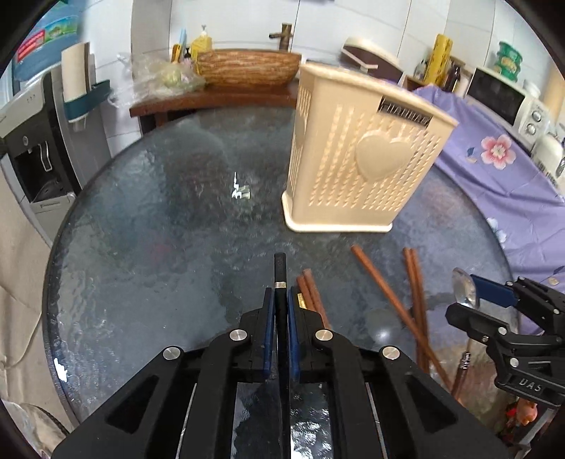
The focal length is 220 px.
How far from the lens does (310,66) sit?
0.408ft

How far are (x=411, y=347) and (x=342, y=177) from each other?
170 millimetres

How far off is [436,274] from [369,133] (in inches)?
7.54

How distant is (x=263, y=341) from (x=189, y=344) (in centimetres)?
10.5

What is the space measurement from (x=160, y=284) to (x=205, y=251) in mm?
55

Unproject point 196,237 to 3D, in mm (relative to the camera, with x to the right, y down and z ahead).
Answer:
(-86, 0, 206)

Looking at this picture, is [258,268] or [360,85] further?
[258,268]

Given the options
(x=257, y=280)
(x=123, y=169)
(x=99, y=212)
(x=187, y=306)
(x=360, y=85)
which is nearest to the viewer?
(x=360, y=85)

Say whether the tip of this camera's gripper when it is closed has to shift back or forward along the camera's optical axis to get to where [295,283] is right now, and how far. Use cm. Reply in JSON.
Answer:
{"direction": "forward", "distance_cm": 5.8}

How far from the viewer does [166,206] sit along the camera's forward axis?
226mm

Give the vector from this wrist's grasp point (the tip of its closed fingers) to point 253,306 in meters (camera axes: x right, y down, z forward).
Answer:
(-0.024, 0.022, 0.040)

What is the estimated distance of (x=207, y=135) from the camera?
35.0 centimetres

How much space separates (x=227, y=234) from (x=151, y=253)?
81mm

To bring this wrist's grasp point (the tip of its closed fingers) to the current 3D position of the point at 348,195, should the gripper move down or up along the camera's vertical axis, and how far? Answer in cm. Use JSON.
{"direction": "up", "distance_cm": 7.4}

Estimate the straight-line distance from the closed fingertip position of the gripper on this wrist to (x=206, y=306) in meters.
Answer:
0.073

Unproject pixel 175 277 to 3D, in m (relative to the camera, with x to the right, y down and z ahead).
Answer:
(-0.095, 0.036, 0.175)

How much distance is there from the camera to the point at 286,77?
593 mm

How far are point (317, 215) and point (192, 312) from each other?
5.79 inches

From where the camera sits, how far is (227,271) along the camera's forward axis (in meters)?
0.187

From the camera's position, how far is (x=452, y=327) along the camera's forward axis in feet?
0.559

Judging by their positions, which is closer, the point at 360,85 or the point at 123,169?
the point at 360,85

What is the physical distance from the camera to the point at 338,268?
204 millimetres

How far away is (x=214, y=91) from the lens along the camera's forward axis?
549mm

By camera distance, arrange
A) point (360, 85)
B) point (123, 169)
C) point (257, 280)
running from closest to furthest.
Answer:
point (360, 85) → point (257, 280) → point (123, 169)

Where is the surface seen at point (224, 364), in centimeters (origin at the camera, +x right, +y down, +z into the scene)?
(-1.8, 3.9, 5.7)

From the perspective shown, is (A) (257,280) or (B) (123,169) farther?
(B) (123,169)

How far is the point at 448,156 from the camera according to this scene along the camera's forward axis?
0.558 metres
